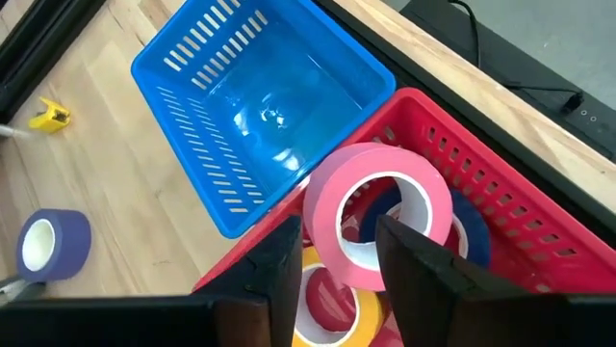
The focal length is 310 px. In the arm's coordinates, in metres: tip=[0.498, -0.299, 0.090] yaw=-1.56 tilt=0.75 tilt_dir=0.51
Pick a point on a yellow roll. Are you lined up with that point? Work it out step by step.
Yellow roll: pixel (369, 318)
Where the gripper would land if lowered straight down: (389, 241)
Error right in the picture: about -0.008 m
Error up in the picture: about -0.039 m
Picture right, in the arm's axes = (cos(yaw), sin(yaw)) = (cos(-1.56), sin(-1.56)) = (0.011, -1.000)
Picture up, in the arm's axes = (-sin(yaw), cos(yaw)) = (1.000, 0.011)
Move = error right * picture right + error up * picture up = -0.008 * (0.011, -1.000) + (-0.039) * (1.000, 0.011) = (-0.039, 0.008) m
New position = tip + move = (0.498, -0.299) + (-0.039, 0.008) = (0.459, -0.291) m
Length of the move = sqrt((-0.039)^2 + 0.008^2) = 0.040 m
Lined up (within 0.02 m)? 0.040 >= 0.02, so no
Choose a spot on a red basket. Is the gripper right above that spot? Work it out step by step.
Red basket: pixel (551, 255)
Where the gripper would land if lowered straight down: (389, 241)
Error right in the picture: about 0.072 m
Error up in the picture: about -0.010 m
Picture right, in the arm's axes = (cos(yaw), sin(yaw)) = (cos(-1.56), sin(-1.56)) = (0.011, -1.000)
Picture up, in the arm's axes = (-sin(yaw), cos(yaw)) = (1.000, 0.011)
Move = error right * picture right + error up * picture up = 0.072 * (0.011, -1.000) + (-0.010) * (1.000, 0.011) = (-0.009, -0.072) m
New position = tip + move = (0.498, -0.299) + (-0.009, -0.072) = (0.489, -0.371) m
Length of the move = sqrt((-0.009)^2 + (-0.072)^2) = 0.073 m
Lined up (within 0.02 m)? 0.073 >= 0.02, so no
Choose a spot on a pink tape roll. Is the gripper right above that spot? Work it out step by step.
Pink tape roll: pixel (364, 162)
Where the gripper would land if lowered straight down: (389, 241)
Error right in the picture: about 0.006 m, ignoring height (the point only appears left of the landing spot because of the viewpoint)
Error up in the picture: about 0.026 m
Picture right, in the arm's axes = (cos(yaw), sin(yaw)) = (cos(-1.56), sin(-1.56)) = (0.011, -1.000)
Picture up, in the arm's axes = (-sin(yaw), cos(yaw)) = (1.000, 0.011)
Move = error right * picture right + error up * picture up = 0.006 * (0.011, -1.000) + 0.026 * (1.000, 0.011) = (0.026, -0.006) m
New position = tip + move = (0.498, -0.299) + (0.026, -0.006) = (0.524, -0.305) m
Length of the move = sqrt(0.026^2 + (-0.006)^2) = 0.027 m
Lined up (within 0.02 m)? 0.027 >= 0.02, so no
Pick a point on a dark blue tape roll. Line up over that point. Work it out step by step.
Dark blue tape roll: pixel (54, 242)
Where the gripper would land if lowered straight down: (389, 241)
Error right in the picture: about -0.276 m
Error up in the picture: about 0.003 m
Picture right, in the arm's axes = (cos(yaw), sin(yaw)) = (cos(-1.56), sin(-1.56)) = (0.011, -1.000)
Picture up, in the arm's axes = (-sin(yaw), cos(yaw)) = (1.000, 0.011)
Move = error right * picture right + error up * picture up = -0.276 * (0.011, -1.000) + 0.003 * (1.000, 0.011) = (0.000, 0.276) m
New position = tip + move = (0.498, -0.299) + (0.000, 0.276) = (0.498, -0.023) m
Length of the move = sqrt(0.000^2 + 0.276^2) = 0.276 m
Lined up already (within 0.02 m)? 0.276 >= 0.02, so no
